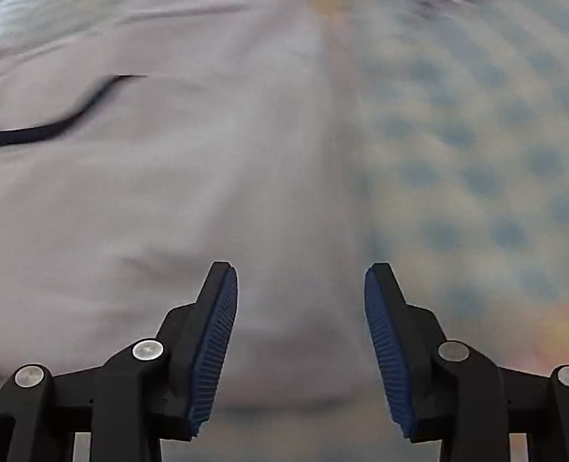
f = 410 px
What depth does the camera see point column 56, row 118 at, in inches?
Answer:
9.5 inches
Give me the depth of point column 272, row 331. [inches]
Answer:
5.8 inches
Point column 115, row 2 closer than point column 354, row 75?
Answer:
no
Looking at this photo, what's the depth of point column 546, row 20, in inches?
Answer:
6.9 inches
How much distance separates the camera from point column 234, row 230, in inches?
Answer:
6.3 inches
What's the distance to point column 36, row 130 from the camera position, in inches?
Answer:
9.4 inches
